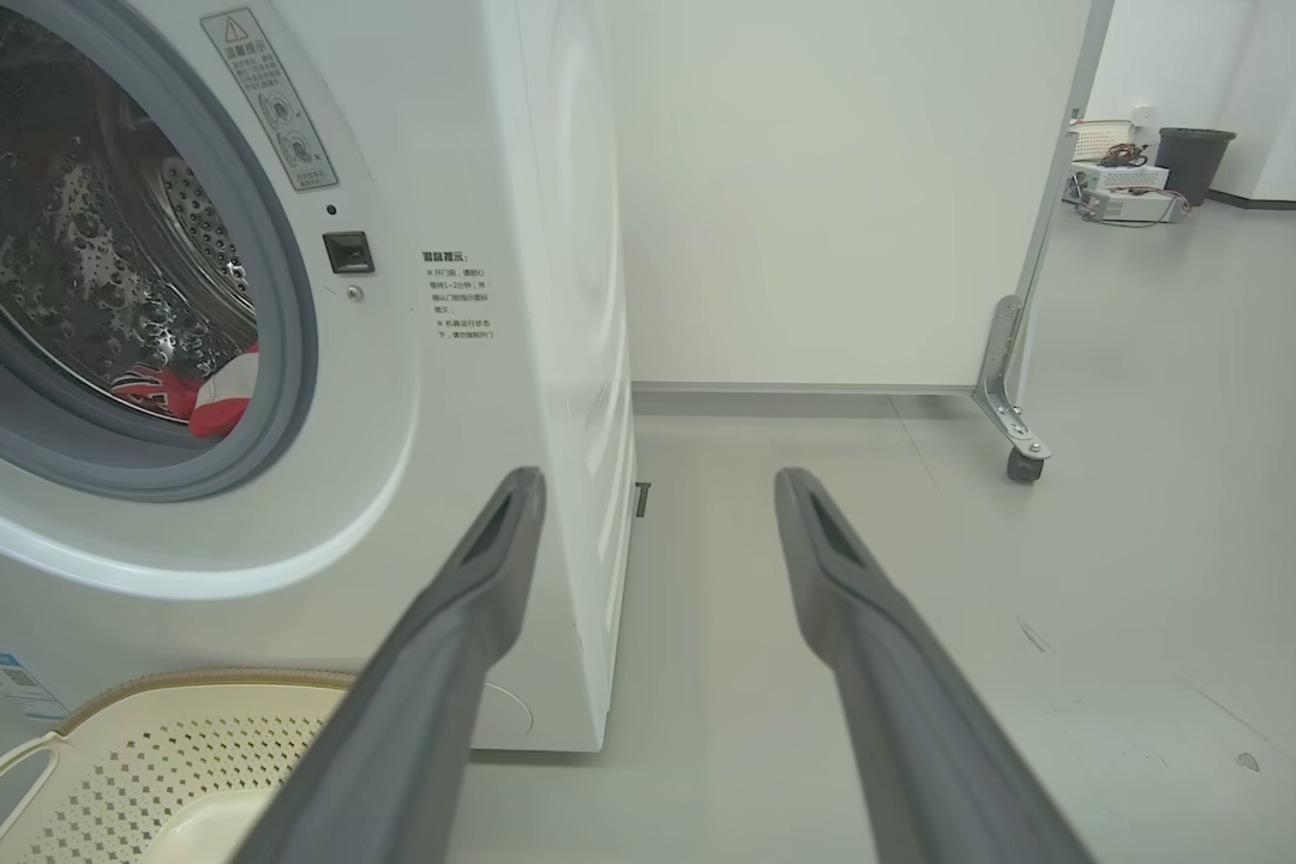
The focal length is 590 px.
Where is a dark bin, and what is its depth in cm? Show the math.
Position in the image: (1192, 162)
Endpoints: (1156, 159), (1216, 170)
Apparent size = sqrt((1216 - 1156)^2 + (170 - 159)^2) = 61 px
True size: about 26.9 cm
Depth = focal length * true size / apparent size = 590 * 26.9 / 61 = 260.2 cm
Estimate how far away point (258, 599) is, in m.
0.42
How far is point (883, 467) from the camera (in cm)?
93.0
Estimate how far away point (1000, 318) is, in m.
0.89
